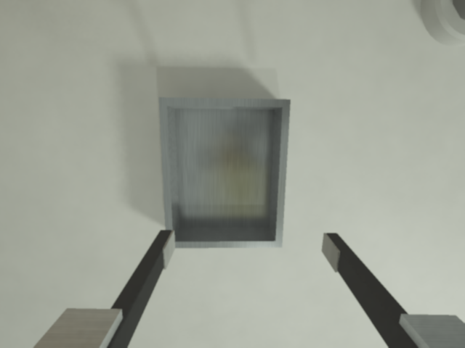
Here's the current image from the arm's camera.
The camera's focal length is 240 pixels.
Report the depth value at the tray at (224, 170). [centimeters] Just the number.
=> 27.2
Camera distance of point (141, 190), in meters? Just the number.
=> 0.277
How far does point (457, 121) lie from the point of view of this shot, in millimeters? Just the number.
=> 273
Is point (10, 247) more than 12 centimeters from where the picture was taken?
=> Yes.
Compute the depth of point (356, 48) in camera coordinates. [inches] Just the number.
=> 10.0
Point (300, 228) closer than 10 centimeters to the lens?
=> No.
